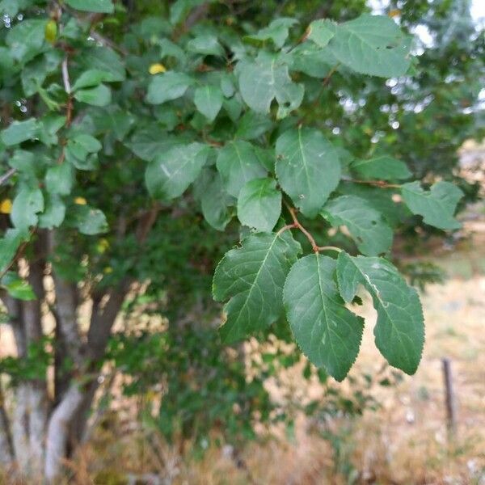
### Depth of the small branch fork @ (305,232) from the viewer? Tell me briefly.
The small branch fork @ (305,232) has a depth from the camera of 28.8 cm.

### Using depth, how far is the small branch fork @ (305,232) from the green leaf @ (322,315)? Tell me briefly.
The distance from the small branch fork @ (305,232) to the green leaf @ (322,315) is 4.0 cm.

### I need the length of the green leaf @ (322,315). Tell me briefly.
End to end, the green leaf @ (322,315) spans about 4.6 cm.

